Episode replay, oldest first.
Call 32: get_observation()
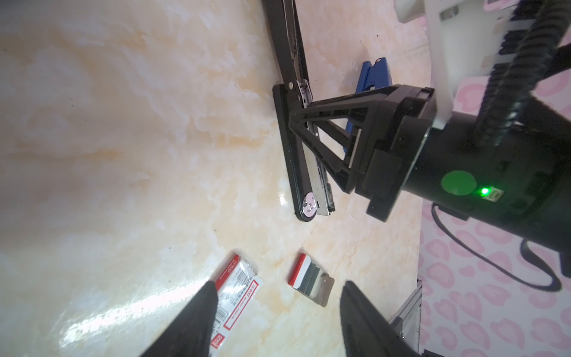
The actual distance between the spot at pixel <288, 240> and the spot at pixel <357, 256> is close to 0.186 metres.
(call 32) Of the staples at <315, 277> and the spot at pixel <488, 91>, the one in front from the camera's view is the spot at pixel <488, 91>.
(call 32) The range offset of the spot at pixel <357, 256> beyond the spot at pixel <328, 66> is 0.084 metres.
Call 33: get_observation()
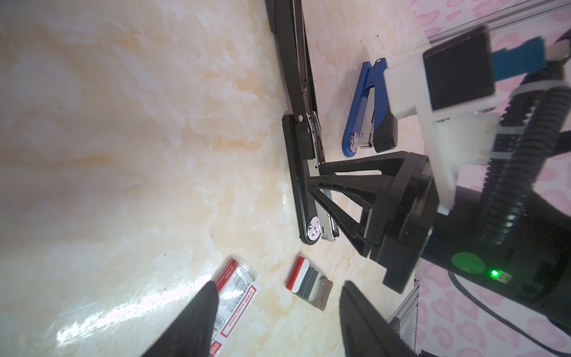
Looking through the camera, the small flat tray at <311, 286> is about 0.259 metres away.
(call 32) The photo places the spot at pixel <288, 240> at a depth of 0.237 metres.
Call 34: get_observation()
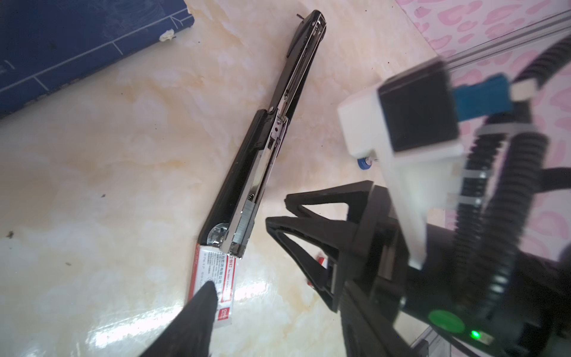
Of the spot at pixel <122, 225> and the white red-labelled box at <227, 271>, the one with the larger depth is the white red-labelled box at <227, 271>.
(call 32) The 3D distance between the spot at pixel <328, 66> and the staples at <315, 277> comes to 0.267 metres.
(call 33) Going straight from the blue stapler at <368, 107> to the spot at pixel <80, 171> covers 0.344 metres.
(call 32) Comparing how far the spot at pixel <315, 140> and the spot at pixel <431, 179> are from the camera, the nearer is the spot at pixel <431, 179>.
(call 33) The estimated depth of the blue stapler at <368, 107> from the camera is 0.319 metres.
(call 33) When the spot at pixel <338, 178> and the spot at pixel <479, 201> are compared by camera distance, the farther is the spot at pixel <338, 178>.
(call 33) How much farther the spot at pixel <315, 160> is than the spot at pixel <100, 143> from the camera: 0.097 metres.
